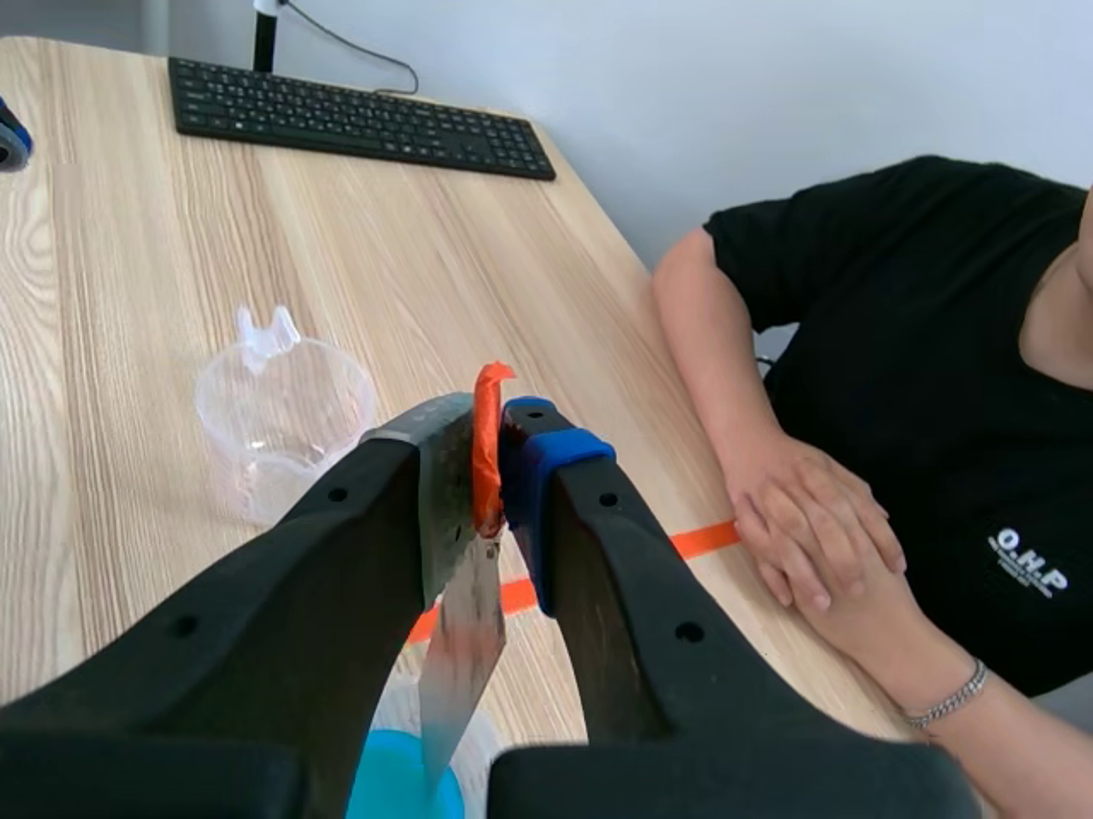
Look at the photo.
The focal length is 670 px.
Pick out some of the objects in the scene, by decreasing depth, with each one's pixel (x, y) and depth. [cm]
1. black keyboard: [214, 101]; 65.1 cm
2. silver chain bracelet: [974, 686]; 46.5 cm
3. orange tape strip: [516, 596]; 43.9 cm
4. clear plastic cup: [275, 408]; 43.2 cm
5. clear plastic cup: [390, 772]; 32.1 cm
6. blue round object: [390, 778]; 32.0 cm

